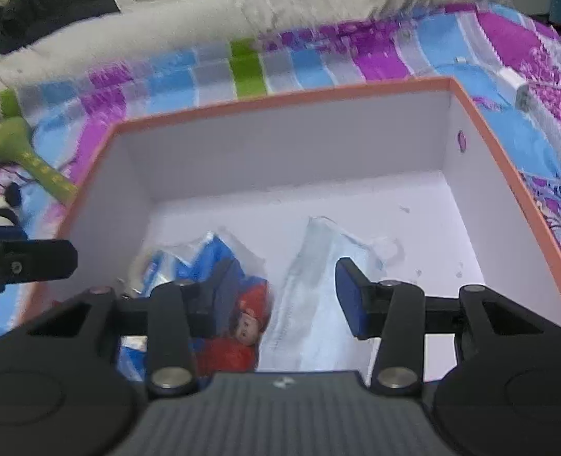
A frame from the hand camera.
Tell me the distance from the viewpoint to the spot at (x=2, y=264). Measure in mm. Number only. 121
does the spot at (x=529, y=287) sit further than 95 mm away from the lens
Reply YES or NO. YES.
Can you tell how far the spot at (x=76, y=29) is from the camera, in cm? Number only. 67
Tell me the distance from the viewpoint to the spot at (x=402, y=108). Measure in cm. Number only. 33
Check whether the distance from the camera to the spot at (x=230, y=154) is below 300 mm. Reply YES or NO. NO.
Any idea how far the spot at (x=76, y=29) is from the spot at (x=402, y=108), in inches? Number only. 28
